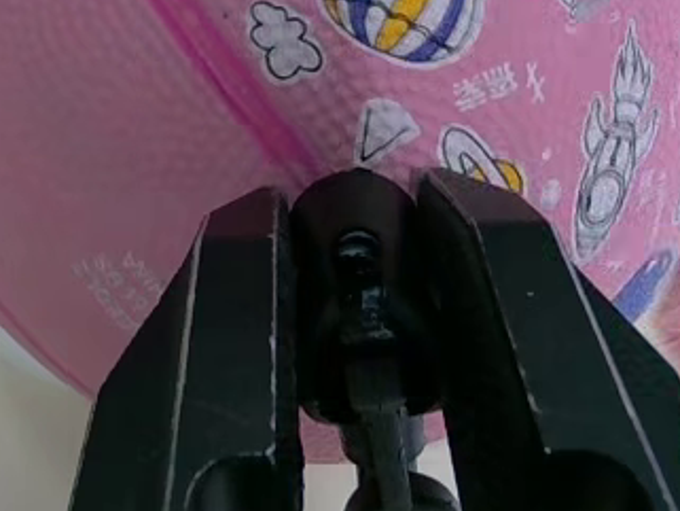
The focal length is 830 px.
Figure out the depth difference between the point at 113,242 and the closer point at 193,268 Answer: Along the optical axis, the point at 113,242 is offset behind the point at 193,268 by 3.3 cm.
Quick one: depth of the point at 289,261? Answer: The point at 289,261 sits 8.7 cm from the camera.
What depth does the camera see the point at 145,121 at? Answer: The distance from the camera to the point at 145,121 is 10.1 cm.
